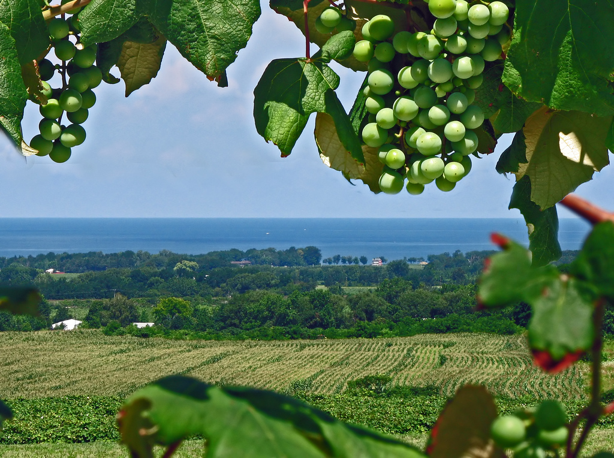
Estimate how far from the lens the grape leaf at [562, 152] is. A rough figure will do. 57 centimetres.
What's the distance from my viewpoint to the large grape leaf at [290, 98]? A rough figure will do. 54 centimetres.
how far apart the large grape leaf at [290, 98] and the grape leaf at [562, 152]
A rough figure will do. 18 centimetres.
